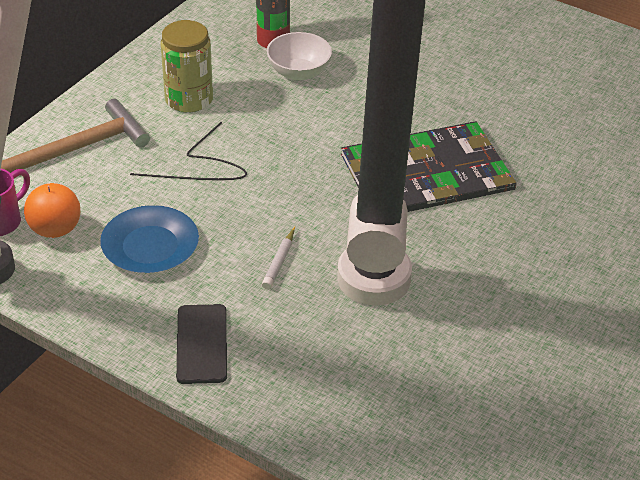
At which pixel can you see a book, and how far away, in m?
(446, 166), 2.114 m

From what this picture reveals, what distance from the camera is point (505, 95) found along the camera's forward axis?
227.6 centimetres

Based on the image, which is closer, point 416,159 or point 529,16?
point 416,159

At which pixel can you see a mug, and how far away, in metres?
[11, 199], 1.971 metres

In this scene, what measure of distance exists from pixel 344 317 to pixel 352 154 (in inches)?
13.68

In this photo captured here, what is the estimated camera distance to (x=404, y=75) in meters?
1.650

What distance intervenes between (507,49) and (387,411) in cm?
87.2

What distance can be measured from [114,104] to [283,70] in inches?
11.56

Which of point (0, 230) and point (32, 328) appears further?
point (0, 230)

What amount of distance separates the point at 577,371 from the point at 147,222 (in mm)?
683

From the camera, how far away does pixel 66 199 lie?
1957 mm

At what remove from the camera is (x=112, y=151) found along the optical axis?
7.043ft

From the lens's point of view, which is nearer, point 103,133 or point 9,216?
point 9,216

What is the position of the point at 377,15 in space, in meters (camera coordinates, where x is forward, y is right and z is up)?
(1.603, 0.070, 0.273)

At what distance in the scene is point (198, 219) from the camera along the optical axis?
80.05 inches

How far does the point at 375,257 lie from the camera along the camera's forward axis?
1.849m

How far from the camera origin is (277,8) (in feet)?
7.555

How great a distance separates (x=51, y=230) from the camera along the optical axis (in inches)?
77.02

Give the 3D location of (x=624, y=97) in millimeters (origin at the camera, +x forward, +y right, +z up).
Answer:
(2278, 527, 247)
